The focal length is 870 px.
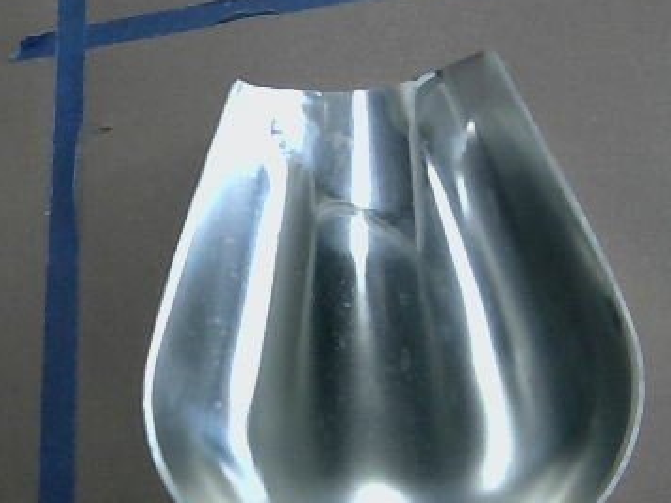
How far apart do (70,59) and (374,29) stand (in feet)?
0.32

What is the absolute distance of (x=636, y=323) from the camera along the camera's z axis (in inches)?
8.78

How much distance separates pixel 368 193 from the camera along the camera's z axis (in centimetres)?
22.5

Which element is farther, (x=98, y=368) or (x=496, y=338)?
(x=98, y=368)

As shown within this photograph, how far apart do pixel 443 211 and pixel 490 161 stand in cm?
1.8

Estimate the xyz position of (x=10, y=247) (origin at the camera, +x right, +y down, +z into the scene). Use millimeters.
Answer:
(-95, -1, 248)

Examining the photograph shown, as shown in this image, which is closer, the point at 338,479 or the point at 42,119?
the point at 338,479

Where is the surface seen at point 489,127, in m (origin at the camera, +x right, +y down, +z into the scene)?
(0.039, -0.032, 0.229)

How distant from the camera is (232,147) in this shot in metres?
0.23

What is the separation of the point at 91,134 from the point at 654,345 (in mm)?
168

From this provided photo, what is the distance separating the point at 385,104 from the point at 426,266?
0.05m

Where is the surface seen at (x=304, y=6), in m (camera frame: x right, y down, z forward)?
(-0.010, -0.077, 0.275)

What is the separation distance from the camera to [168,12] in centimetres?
28.0

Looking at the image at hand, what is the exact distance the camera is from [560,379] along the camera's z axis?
20.3 cm

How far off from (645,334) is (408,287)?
5.9 cm

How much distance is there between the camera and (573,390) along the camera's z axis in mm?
202

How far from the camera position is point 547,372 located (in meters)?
0.20

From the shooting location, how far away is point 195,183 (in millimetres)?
251

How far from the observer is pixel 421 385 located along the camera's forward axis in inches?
8.10

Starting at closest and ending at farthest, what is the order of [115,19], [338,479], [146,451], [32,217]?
[338,479] < [146,451] < [32,217] < [115,19]

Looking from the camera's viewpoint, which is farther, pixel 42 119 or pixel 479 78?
pixel 42 119

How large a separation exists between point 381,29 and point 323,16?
0.063 feet

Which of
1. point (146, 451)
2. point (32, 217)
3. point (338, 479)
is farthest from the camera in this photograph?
point (32, 217)
